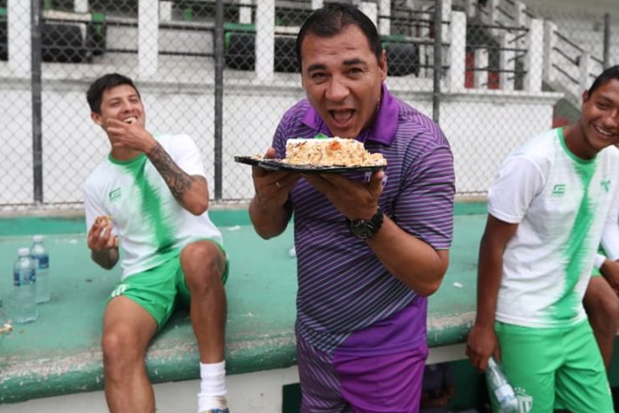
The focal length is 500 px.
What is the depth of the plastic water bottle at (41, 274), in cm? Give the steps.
Edge pixels: (37, 235), (45, 302)
True span ≈ 33.8 cm
Span in the image = √((45 − 37)² + (302 − 235)²) = 67 px
Depth = focal length × true span / span in the image = 500 × 33.8 / 67 = 252.2 cm
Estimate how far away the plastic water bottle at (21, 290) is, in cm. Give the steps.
Edge pixels: (23, 247), (23, 323)
True span ≈ 33.9 cm
Span in the image = 323 − 247 = 76 px
Depth = focal length × true span / span in the image = 500 × 33.9 / 76 = 223.0 cm
